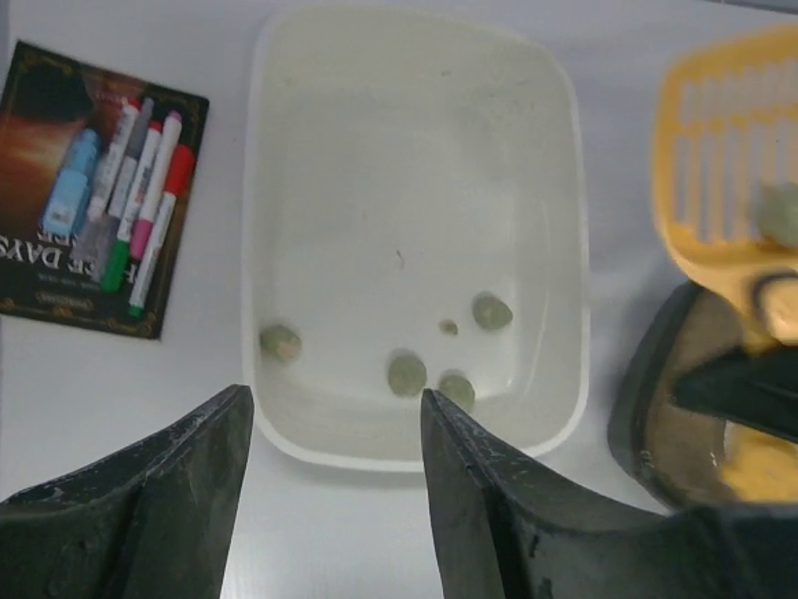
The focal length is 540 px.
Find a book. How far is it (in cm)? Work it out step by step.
Position in the image: (57, 171)
Opposite edges: (52, 322), (107, 70)
Size in pixels = sqrt((107 - 52)^2 + (322 - 70)^2) = 258 px
Actual size ≈ 20.8 cm
Depth = focal length * actual size / size in pixels = 540 * 20.8 / 258 = 43.5 cm
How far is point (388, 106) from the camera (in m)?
0.498
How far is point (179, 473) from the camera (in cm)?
9.3
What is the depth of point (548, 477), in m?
0.086
